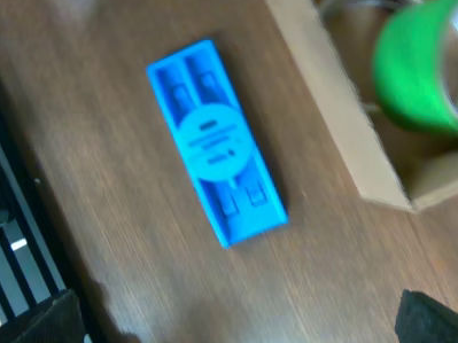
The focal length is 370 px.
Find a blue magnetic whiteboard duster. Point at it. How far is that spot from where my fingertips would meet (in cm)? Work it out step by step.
Where the fingertips would meet: pixel (242, 308), depth: about 9.5 cm
Blue magnetic whiteboard duster: pixel (189, 80), depth: about 27.6 cm
Forward = object depth - fingertip depth = 27.6 - 9.5 = 18.1 cm
Right of the fingertips: about -3.9 cm
Down from the fingertips: about -10.2 cm
Total distance = sqrt(forward^2 + right^2 + down^2) = sqrt(18.1^2 + (-3.9)^2 + (-10.2)^2) = 21.1 cm
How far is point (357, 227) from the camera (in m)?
0.282
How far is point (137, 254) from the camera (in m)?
0.292
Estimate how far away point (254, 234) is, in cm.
28.7
